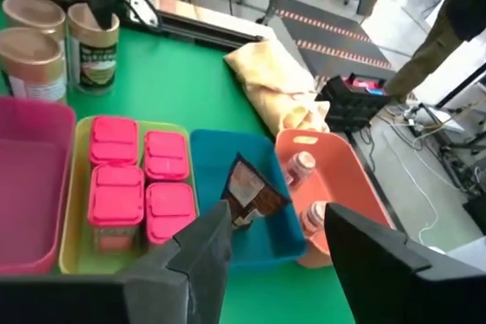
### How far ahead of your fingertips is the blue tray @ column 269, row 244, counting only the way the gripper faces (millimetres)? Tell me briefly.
Roughly 247mm.

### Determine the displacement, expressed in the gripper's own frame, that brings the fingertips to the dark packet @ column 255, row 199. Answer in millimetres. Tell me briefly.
It's 9mm left, 110mm down and 223mm forward.

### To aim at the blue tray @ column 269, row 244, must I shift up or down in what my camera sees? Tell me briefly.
That's a move down.

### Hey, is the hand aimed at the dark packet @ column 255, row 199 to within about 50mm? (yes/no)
no

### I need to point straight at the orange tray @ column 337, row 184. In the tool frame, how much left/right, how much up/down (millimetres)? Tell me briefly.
The gripper should go 132mm right and 152mm down.

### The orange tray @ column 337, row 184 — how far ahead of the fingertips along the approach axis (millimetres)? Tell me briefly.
The orange tray @ column 337, row 184: 360mm.

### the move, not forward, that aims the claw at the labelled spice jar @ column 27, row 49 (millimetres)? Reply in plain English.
Needs 252mm left and 61mm up to point at the labelled spice jar @ column 27, row 49.

